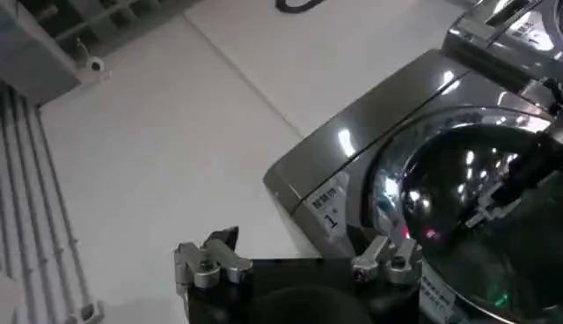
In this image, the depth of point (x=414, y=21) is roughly 2.03 meters.
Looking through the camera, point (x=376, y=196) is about 0.69 meters away.
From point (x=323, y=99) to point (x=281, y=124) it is 0.31 meters.
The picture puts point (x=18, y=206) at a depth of 1.78 meters.
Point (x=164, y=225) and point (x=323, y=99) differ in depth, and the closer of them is point (x=164, y=225).
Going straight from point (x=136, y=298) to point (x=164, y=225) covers 0.37 meters.
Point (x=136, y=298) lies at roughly 1.41 meters from the camera.
